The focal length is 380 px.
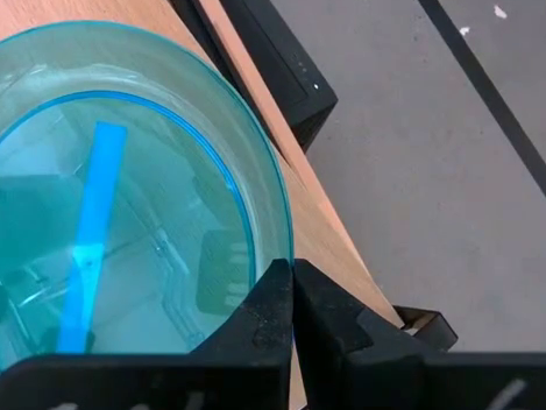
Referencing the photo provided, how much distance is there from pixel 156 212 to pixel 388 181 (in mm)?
1219

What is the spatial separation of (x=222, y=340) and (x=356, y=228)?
3.994 ft

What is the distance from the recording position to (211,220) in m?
0.153

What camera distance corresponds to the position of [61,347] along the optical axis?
0.144 m

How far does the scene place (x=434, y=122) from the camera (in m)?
1.362

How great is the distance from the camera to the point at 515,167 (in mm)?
1372

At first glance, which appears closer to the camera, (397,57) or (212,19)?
(212,19)

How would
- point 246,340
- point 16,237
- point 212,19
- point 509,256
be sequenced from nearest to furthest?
point 246,340
point 16,237
point 212,19
point 509,256

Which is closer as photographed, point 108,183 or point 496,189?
point 108,183

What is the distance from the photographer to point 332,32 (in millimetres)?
1379

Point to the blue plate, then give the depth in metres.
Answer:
[87, 224], 0.154 metres

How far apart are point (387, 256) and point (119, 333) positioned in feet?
3.866

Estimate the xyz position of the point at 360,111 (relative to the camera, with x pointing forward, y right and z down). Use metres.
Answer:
(1.329, 0.302, -0.326)

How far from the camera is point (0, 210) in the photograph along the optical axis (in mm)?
145

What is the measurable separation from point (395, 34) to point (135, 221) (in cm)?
149.9

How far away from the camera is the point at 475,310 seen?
124.4 centimetres

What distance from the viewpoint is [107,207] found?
0.156 metres

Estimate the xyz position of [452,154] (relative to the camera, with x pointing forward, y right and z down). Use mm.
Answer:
(1346, 627, -177)
